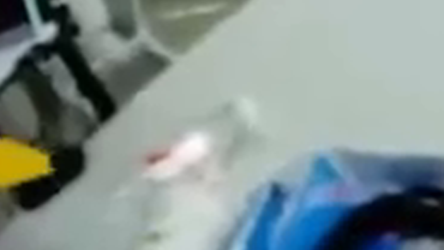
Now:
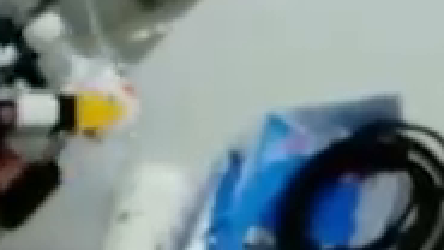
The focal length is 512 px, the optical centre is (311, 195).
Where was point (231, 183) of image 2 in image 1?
[270, 219]
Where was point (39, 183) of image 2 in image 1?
[62, 169]
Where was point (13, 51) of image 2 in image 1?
[53, 28]
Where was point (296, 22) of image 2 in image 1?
[348, 48]
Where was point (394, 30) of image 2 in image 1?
out of view
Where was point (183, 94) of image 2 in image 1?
[223, 104]
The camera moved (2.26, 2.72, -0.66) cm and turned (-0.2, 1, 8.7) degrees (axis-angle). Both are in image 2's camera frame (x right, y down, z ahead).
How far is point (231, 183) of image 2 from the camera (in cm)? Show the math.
In image 1: (270, 219)
Lens distortion: small
Without the rotation = (270, 219) rotated by (0.2, -1, -8.7) degrees = (265, 224)
Disparity in y = 224 − 183 = 41 px
Pixels from centre = 224 − 195 = 29 px
Depth = (focal length × move down − pixels from centre × move ahead) ÷ disparity = (512 × 2.72 − 29 × (-0.66)) ÷ 41 = (1392.64 − (-19.14)) ÷ 41 = 1411.78 ÷ 41 = 34.4 cm
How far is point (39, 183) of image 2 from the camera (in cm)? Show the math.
In image 1: (62, 169)
Lens distortion: too large to triangulate
Depth ≈ 54.0 cm
